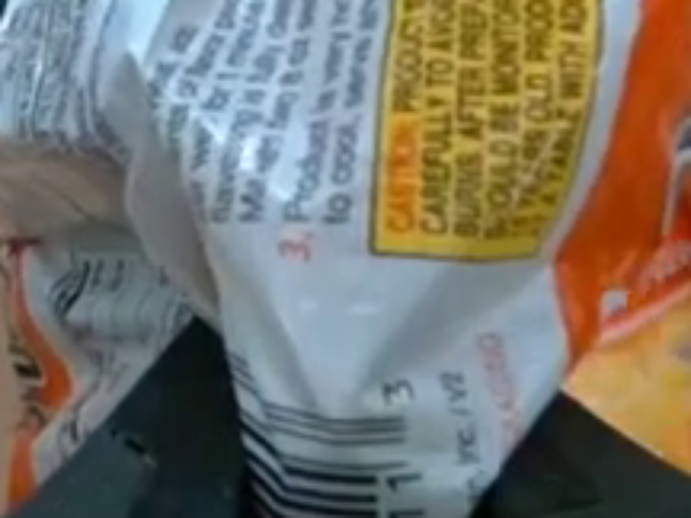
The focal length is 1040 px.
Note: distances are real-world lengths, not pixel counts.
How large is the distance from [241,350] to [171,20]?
28mm

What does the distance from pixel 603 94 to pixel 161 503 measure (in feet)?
0.13

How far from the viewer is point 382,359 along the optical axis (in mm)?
70

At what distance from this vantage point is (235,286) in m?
0.07

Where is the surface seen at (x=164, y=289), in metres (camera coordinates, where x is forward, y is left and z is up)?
(0.101, 0.018, -0.003)

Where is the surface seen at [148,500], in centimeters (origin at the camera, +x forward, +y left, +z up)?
(6.4, 1.2, -1.5)

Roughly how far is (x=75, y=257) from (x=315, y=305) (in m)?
0.04

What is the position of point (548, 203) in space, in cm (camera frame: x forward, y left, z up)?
(7.3, -1.3, 0.4)

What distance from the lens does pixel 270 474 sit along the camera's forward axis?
0.07 m

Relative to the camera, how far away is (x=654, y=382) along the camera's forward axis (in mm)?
180

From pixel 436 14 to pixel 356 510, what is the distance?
0.114ft

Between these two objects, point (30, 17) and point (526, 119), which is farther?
point (30, 17)

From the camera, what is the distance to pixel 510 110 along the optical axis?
73 mm

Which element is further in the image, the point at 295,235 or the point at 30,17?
the point at 30,17

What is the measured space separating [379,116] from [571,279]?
0.71 inches

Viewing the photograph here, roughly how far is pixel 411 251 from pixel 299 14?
0.067 feet

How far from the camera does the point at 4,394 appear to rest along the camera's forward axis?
0.693 feet

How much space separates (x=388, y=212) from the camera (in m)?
0.07

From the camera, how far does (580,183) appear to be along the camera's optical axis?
0.245 feet

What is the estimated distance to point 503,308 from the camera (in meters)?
0.07
